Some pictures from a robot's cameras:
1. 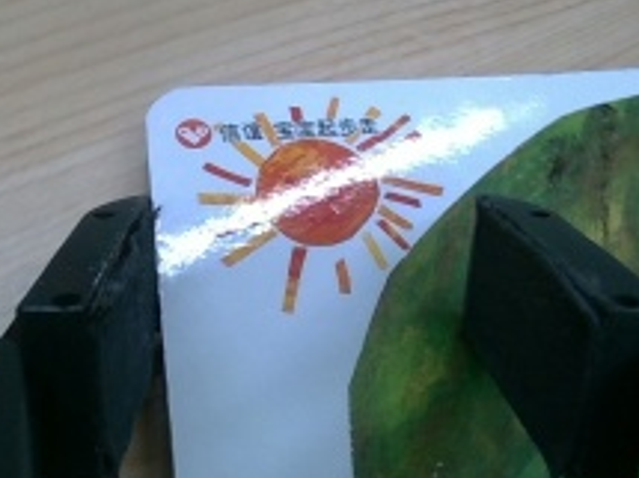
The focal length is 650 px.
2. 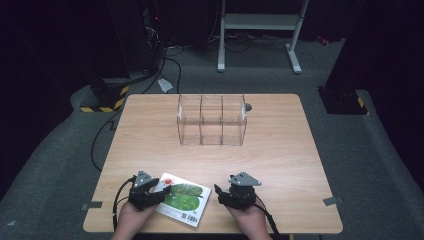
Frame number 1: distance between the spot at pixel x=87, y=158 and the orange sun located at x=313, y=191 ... 4.8 cm
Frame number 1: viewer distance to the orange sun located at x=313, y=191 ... 11.3 cm
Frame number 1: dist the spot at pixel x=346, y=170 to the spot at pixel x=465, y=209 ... 2.2 cm
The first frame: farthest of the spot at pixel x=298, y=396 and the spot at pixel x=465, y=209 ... the spot at pixel x=465, y=209
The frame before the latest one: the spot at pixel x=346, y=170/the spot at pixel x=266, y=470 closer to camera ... the spot at pixel x=266, y=470
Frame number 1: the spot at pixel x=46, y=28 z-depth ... 13.9 cm
